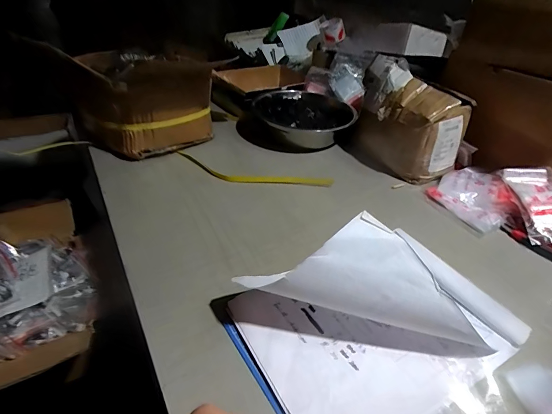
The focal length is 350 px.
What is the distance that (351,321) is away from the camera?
418 millimetres

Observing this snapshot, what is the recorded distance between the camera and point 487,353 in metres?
0.393

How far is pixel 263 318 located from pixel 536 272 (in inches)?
16.45

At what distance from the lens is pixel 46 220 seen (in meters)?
0.717

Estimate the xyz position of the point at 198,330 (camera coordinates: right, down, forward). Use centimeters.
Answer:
(-9.0, 14.4, 40.2)

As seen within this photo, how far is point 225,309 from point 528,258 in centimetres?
47.5

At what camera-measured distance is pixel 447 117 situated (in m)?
0.625

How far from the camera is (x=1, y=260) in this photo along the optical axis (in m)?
0.564

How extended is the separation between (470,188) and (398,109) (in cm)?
20.1

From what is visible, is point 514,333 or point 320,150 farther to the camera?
point 320,150

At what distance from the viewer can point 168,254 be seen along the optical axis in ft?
1.659

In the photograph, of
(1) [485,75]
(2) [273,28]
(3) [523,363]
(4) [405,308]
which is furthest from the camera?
(2) [273,28]

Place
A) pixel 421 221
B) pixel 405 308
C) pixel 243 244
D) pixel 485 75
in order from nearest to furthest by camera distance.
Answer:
pixel 405 308 < pixel 243 244 < pixel 421 221 < pixel 485 75

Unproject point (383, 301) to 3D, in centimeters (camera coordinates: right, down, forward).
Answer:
(10.8, 9.4, 34.5)

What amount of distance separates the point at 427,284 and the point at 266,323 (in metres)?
0.185

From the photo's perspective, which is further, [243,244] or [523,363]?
[243,244]

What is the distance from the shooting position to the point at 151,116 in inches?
24.36

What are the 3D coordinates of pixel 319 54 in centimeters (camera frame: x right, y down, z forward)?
(13.5, -47.0, 106.5)

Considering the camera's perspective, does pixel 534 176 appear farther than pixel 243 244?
Yes

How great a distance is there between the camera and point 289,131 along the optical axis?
0.707 metres

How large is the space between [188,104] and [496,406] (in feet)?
2.075

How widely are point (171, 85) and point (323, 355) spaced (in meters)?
0.494

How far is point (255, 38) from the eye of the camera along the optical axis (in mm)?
1434
